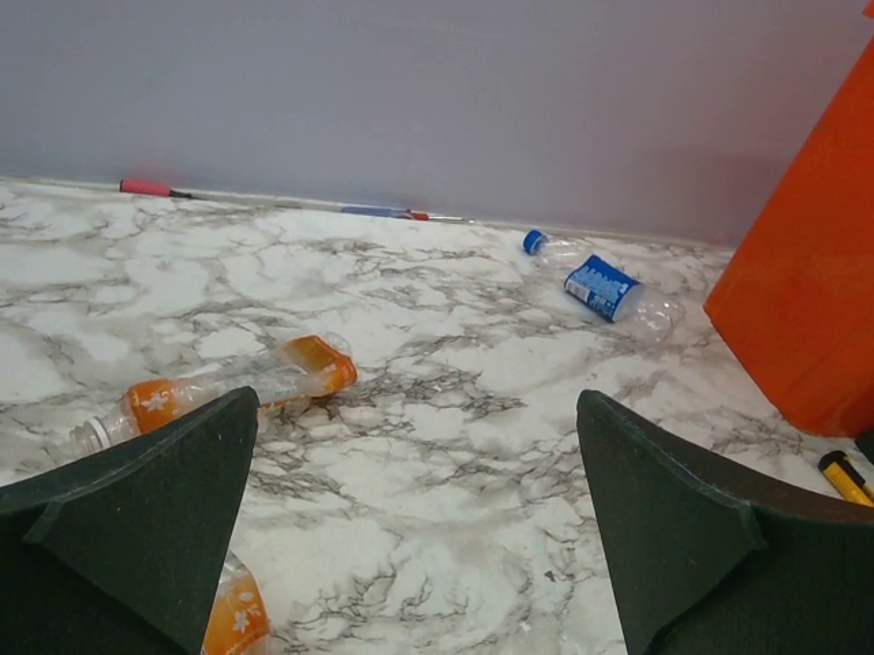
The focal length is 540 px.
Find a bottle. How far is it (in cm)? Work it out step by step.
Position in the image: (647, 314)
Edges: (523, 239), (672, 330)
Apparent size = sqrt((672 - 523)^2 + (330 - 239)^2) = 175 px
Actual size: about 22.9 cm
Depth = focal length * actual size / apparent size = 540 * 22.9 / 175 = 70.7 cm
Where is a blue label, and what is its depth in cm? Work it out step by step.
Position in the image: (598, 285)
Edges: (578, 269), (620, 299)
Apparent size = sqrt((620 - 578)^2 + (299 - 269)^2) = 52 px
Actual size: about 6.7 cm
Depth = focal length * actual size / apparent size = 540 * 6.7 / 52 = 69.6 cm
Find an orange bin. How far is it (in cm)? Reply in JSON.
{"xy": [790, 306], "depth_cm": 61.0}
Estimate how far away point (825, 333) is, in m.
0.565
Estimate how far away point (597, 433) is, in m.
0.132
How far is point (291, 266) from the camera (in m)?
0.608
